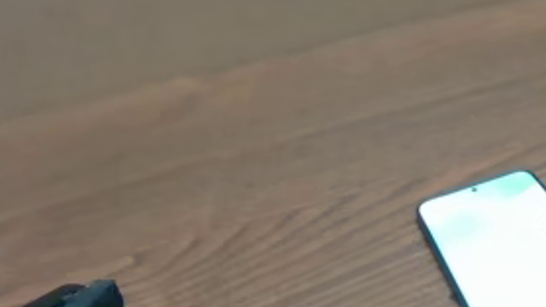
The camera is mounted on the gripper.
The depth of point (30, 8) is 598 millimetres.
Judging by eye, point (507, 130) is 418 millimetres from the camera.
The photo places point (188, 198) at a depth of 450 millimetres.
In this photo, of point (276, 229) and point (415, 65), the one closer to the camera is point (276, 229).
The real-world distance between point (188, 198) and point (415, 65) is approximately 218 millimetres.
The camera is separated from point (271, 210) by 414 millimetres.
